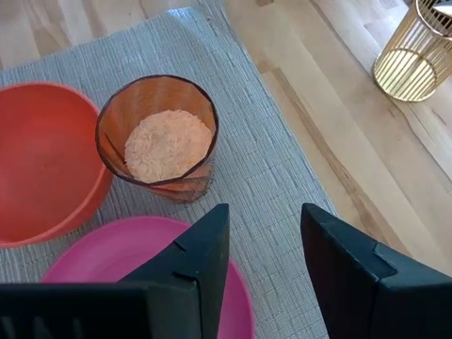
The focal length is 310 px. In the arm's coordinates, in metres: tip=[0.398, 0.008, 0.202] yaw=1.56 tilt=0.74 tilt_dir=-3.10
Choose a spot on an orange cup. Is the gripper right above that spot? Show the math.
Orange cup: at (157, 93)
Where the gripper would land: (264, 265)
Gap right in the image ~ -0.086 m
Gap up in the image ~ 0.126 m
Image right, in the arm's axes = (cos(yaw), sin(yaw)) = (cos(1.56), sin(1.56)) = (0.011, 1.000)
Image up, in the arm's axes = (-sin(yaw), cos(yaw)) = (-1.000, 0.011)
Move = gap right * image right + gap up * image up = -0.086 * (0.011, 1.000) + 0.126 * (-1.000, 0.011) = (-0.127, -0.085) m
Target = tip + move = (0.398, 0.008) + (-0.127, -0.085) = (0.271, -0.077) m
Length of the move = sqrt((-0.127)**2 + (-0.085)**2) = 0.153 m
Lined up (within 0.02 m)? 0.153 >= 0.02, so no
